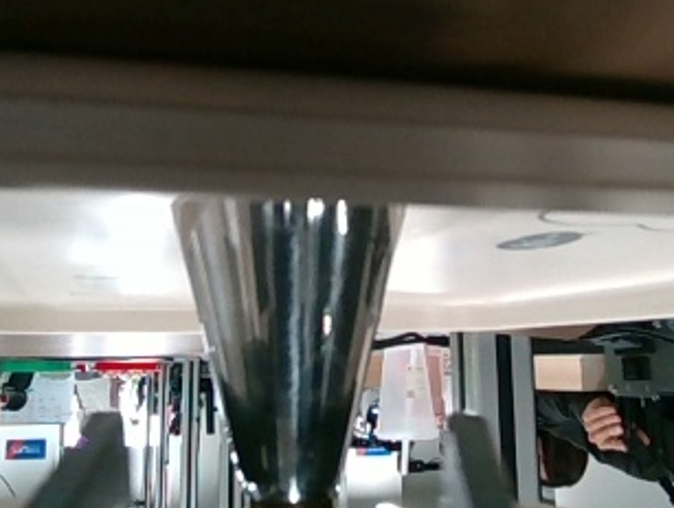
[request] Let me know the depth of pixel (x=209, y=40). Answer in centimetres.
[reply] 7.9
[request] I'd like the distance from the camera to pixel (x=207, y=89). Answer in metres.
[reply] 0.076
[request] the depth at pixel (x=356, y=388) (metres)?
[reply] 0.143
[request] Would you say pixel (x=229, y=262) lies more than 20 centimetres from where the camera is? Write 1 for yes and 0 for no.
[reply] 0
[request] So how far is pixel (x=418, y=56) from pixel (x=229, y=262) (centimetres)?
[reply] 6.3
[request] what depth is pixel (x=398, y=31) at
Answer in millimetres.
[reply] 78
